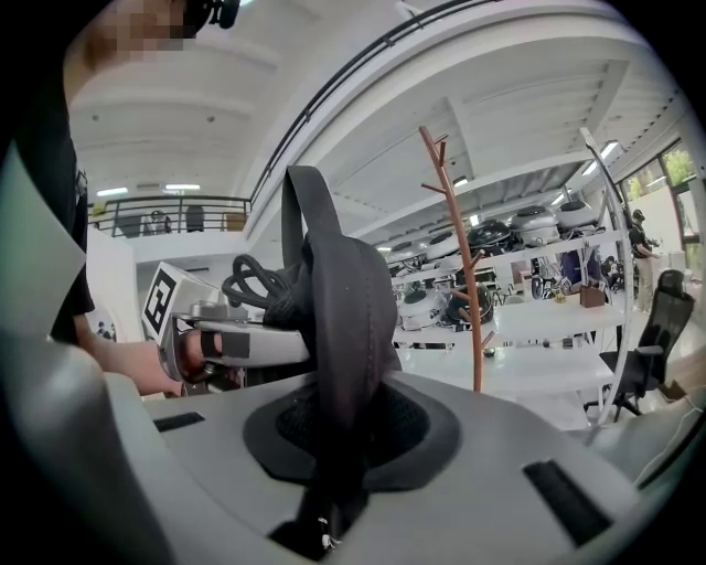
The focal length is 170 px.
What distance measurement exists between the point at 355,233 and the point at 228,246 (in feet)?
11.242

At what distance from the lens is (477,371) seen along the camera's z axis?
564 mm

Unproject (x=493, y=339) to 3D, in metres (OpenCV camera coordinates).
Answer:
(0.809, 0.321, 0.794)

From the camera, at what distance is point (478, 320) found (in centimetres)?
54.6

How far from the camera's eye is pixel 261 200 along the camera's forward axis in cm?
225.4

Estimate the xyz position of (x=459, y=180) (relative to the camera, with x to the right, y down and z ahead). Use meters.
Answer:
(1.662, -1.675, 2.176)

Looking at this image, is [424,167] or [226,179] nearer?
[424,167]

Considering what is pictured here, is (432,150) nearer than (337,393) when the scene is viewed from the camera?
No

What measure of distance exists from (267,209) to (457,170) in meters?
3.131

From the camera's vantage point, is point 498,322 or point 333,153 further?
point 333,153

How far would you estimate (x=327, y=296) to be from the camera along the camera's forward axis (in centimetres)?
8.1

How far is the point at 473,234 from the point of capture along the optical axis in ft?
3.045

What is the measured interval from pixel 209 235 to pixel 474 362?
475.3cm

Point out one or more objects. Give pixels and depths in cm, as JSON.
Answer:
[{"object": "flat black strap", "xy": [343, 310], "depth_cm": 8.3}]

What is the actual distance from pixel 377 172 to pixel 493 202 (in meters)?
1.624

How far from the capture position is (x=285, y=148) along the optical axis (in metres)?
2.229

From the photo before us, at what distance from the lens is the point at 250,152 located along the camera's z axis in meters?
2.456

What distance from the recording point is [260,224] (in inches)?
105.22
